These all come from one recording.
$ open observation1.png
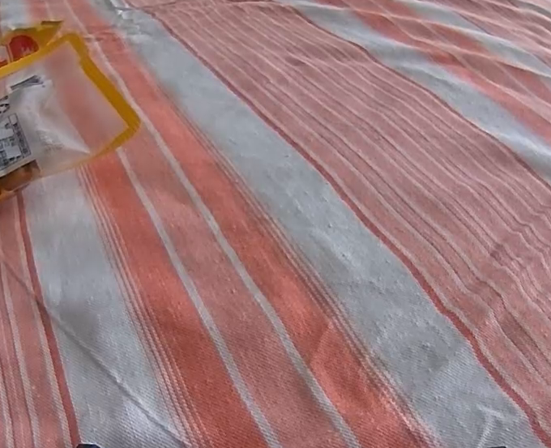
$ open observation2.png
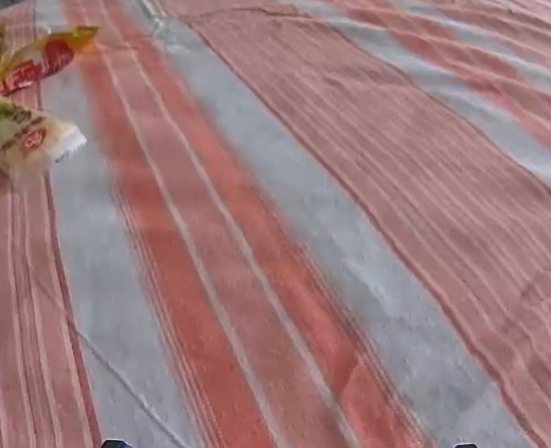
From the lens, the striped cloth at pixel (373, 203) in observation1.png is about 183 millimeters away.
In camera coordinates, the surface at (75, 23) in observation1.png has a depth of 353 millimeters.
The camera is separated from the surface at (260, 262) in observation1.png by 163 millimeters.
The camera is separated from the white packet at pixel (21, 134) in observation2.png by 225 millimeters.
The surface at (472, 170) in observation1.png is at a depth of 199 millimeters.
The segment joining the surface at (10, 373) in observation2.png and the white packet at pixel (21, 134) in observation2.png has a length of 132 millimeters.
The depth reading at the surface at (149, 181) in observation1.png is 197 millimeters.
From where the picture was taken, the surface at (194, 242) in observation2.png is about 180 millimeters away.
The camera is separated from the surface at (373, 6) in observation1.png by 344 millimeters.
